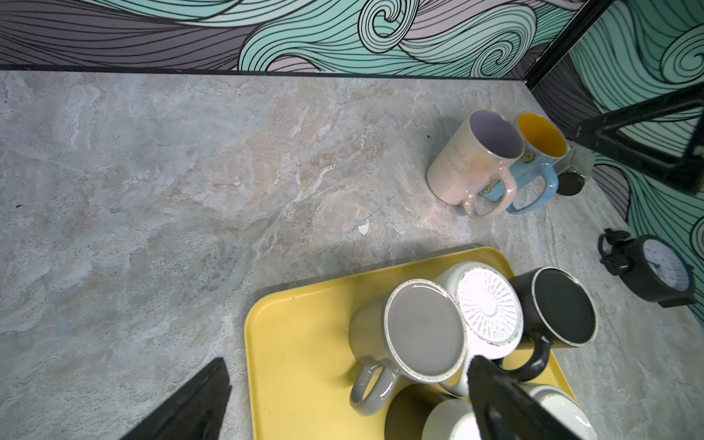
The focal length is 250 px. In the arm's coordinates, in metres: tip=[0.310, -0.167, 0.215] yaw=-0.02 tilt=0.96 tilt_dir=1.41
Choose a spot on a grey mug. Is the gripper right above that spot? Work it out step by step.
Grey mug: pixel (422, 331)
Where the gripper would land: (307, 367)
Error right in the image ≈ 0.086 m
Error up in the image ≈ 0.024 m
Image right, in the arm's axes = (cos(yaw), sin(yaw)) = (cos(-0.02), sin(-0.02)) = (1.000, -0.020)
Image up, in the arm's axes = (-sin(yaw), cos(yaw)) = (0.020, 1.000)
Move = error right × image right + error up × image up = 0.086 × (1.000, -0.020) + 0.024 × (0.020, 1.000) = (0.086, 0.022) m
Target = tip + move = (0.310, -0.167) + (0.086, 0.022) = (0.396, -0.145) m
Distance to move = √(0.086² + 0.022²) = 0.089 m
Lined up (within 0.02 m)? 0.089 ≥ 0.02, so no
